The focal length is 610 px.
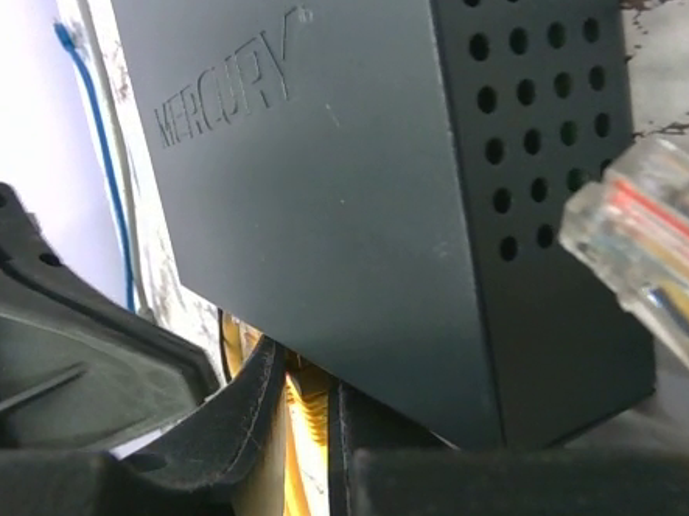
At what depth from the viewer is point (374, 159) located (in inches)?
2.80

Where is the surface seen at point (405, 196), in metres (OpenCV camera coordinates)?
(0.007, -0.007, 0.067)

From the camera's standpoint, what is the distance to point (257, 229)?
114 mm

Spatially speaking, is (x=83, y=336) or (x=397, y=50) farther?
(x=83, y=336)

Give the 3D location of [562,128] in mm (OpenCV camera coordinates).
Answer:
(23, -14, 64)

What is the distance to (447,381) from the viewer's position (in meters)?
0.070

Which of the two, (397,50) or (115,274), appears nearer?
(397,50)

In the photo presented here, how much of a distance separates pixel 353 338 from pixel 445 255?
30 millimetres

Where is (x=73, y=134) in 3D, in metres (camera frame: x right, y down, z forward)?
(-0.260, -0.119, 0.582)

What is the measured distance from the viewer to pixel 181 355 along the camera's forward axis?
160 millimetres

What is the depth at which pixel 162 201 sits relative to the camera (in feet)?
0.601

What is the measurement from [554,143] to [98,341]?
0.135 meters

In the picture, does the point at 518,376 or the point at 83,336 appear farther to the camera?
the point at 83,336

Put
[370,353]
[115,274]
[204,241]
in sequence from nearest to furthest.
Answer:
1. [370,353]
2. [204,241]
3. [115,274]

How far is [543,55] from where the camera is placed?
0.061 m

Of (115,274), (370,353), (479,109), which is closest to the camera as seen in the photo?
(479,109)

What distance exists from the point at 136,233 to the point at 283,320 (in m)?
0.352

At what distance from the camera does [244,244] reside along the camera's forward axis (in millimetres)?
124

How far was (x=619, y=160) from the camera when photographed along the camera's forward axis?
0.066 meters

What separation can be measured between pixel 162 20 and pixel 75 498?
0.120 m

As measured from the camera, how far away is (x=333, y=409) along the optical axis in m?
0.106

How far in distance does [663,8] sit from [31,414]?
0.596ft
